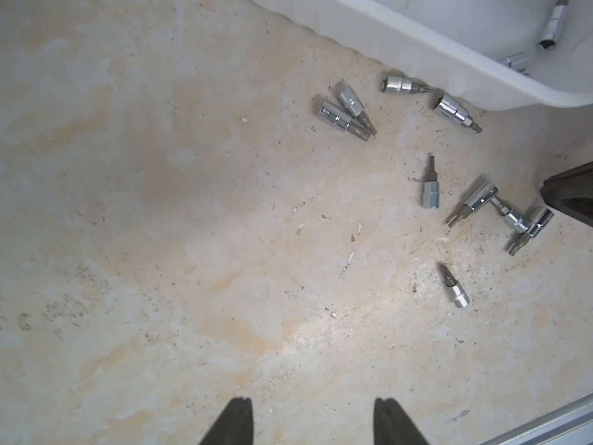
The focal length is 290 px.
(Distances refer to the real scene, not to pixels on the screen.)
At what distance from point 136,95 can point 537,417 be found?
390mm

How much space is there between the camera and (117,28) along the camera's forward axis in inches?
7.25

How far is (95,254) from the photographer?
7.96 inches

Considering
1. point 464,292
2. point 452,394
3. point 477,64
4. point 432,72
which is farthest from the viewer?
point 452,394

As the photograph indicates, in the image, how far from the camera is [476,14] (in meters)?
0.192

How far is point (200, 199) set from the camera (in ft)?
0.659

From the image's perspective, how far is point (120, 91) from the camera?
18.9cm

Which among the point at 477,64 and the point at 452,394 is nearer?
the point at 477,64

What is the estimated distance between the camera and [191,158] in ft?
0.646

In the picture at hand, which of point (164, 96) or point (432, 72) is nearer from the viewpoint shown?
point (432, 72)

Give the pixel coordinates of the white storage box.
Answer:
(373, 32)

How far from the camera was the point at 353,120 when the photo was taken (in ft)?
0.631

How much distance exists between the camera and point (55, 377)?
0.213 meters

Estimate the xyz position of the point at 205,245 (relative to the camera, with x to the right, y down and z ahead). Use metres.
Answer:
(-0.063, 0.016, 0.205)

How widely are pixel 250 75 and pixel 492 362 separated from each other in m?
0.274

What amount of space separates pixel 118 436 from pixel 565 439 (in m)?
0.374

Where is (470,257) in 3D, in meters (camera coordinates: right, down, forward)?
(0.131, 0.025, 0.217)

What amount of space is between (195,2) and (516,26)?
0.676 feet
